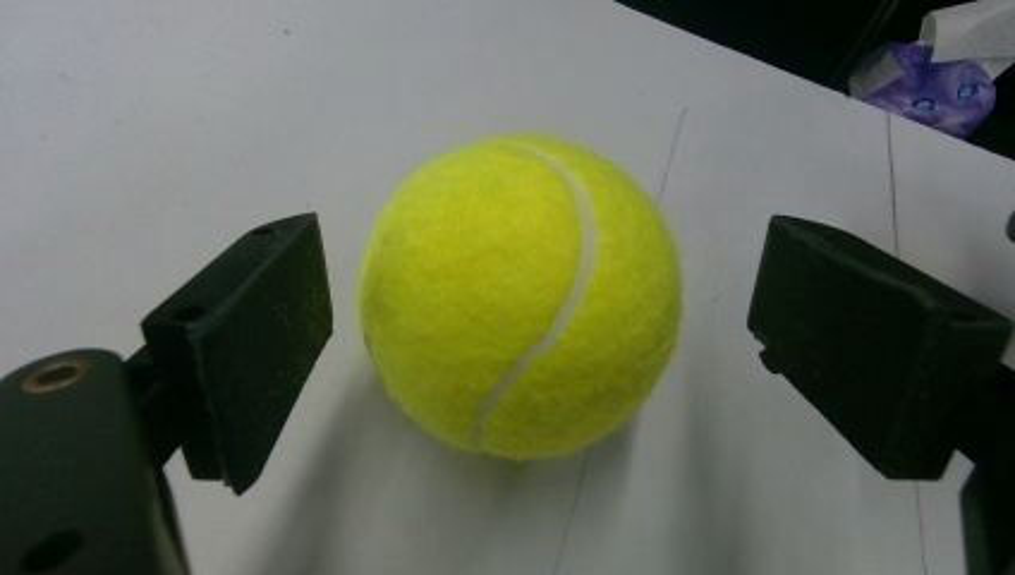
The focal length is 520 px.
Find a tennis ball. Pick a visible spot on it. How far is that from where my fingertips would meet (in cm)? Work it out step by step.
Where the fingertips would meet: pixel (529, 264), depth ≈ 10.8 cm
Tennis ball: pixel (520, 293), depth ≈ 8.1 cm
Forward = object depth − fingertip depth = 8.1 − 10.8 = -2.7 cm
Right of the fingertips ≈ -0.3 cm
Down from the fingertips ≈ 0.6 cm
Distance = √(forward² + right² + down²) = √((-2.7)² + (-0.3)² + 0.6²) = 2.8 cm
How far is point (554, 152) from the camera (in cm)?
9.4
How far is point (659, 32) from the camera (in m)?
0.25
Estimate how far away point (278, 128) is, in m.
0.17
